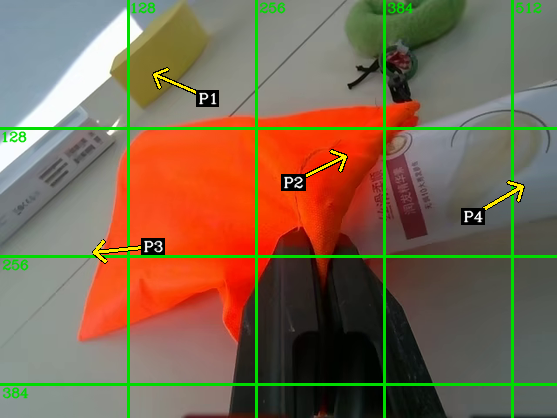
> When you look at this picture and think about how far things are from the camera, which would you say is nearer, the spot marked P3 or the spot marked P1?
The spot marked P3.
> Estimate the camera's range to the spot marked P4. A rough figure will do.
97mm.
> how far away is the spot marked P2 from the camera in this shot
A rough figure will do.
113mm.
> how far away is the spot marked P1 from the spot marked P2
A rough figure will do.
337mm.
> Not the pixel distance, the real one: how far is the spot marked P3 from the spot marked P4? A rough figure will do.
256mm.
